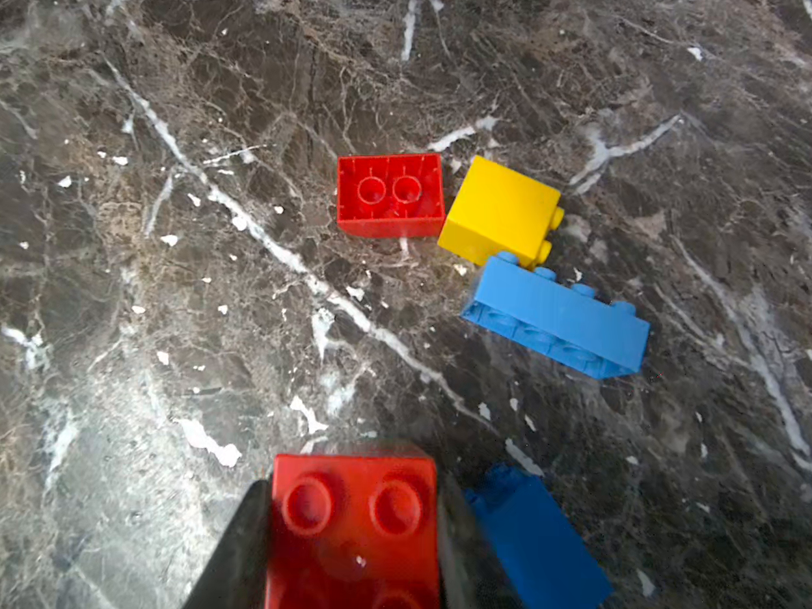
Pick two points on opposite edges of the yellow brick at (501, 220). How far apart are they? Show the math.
True size: about 3.9 cm
Opposite edges: (455, 200), (545, 239)
Size in the image = sqrt((545 - 455)^2 + (239 - 200)^2) = 98 px
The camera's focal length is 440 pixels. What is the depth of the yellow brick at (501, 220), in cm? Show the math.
Depth = focal length * true size / size in the image = 440 * 3.9 / 98 = 17.5 cm
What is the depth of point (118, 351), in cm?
20.6
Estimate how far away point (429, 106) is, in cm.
23.7
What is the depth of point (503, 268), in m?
0.175
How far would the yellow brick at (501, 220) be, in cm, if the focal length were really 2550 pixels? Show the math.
Depth = focal length * true size / size in the image = 2550 * 3.9 / 98 = 101.5 cm
